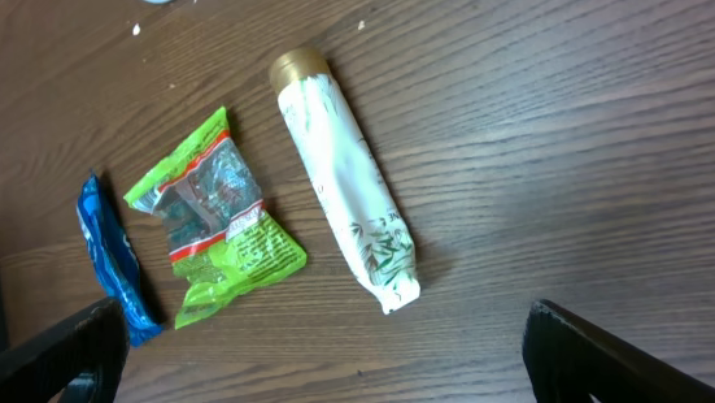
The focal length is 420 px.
### How much distance separates the camera from the white tube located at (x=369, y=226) (centimeters)? Use a full sentence.
The white tube is at a depth of 30.0 centimetres.

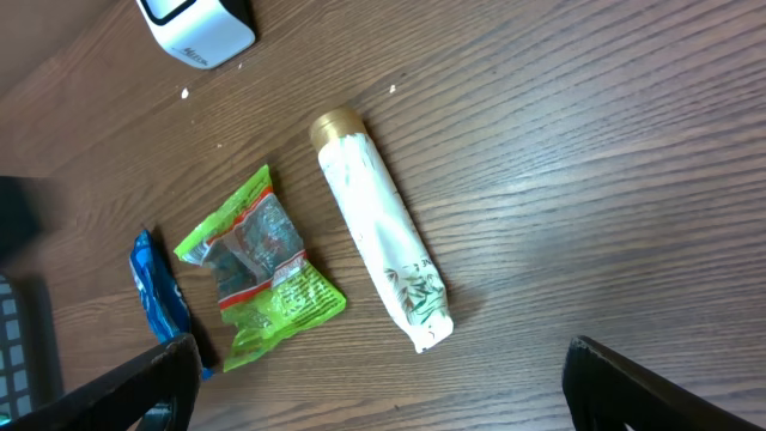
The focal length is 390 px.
### How much distance separates the camera from the blue packet (centimeters)? Use a full sentence.
The blue packet is at a depth of 44.2 centimetres.

